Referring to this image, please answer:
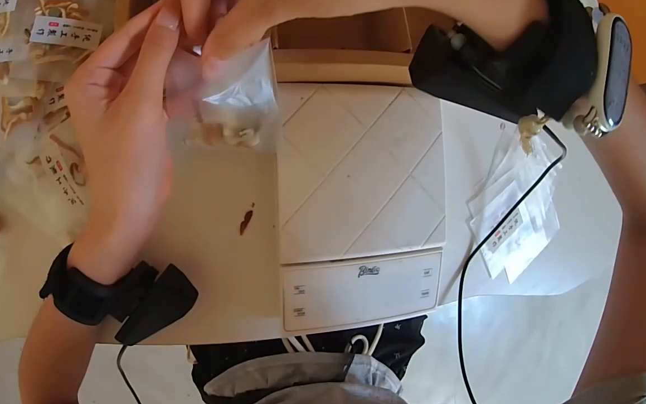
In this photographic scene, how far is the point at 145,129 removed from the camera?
139 millimetres

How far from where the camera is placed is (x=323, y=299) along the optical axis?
0.241m

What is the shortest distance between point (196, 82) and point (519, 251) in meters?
0.333

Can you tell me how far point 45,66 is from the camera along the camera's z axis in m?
0.153

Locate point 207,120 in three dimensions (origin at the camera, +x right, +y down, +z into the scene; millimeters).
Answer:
(-65, -46, 183)

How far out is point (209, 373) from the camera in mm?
398

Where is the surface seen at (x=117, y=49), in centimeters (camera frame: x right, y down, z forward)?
(-9.9, -7.5, 13.4)

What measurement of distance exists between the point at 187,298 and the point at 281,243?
2.85 inches

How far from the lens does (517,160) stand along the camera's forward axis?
0.994 ft

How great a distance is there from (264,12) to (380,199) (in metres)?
0.157

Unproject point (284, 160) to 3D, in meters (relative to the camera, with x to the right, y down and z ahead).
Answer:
(-0.025, -0.027, 0.221)

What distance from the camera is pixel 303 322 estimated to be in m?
0.241

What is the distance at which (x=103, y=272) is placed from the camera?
0.155 metres

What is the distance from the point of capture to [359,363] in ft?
1.287

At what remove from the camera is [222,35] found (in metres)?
0.134
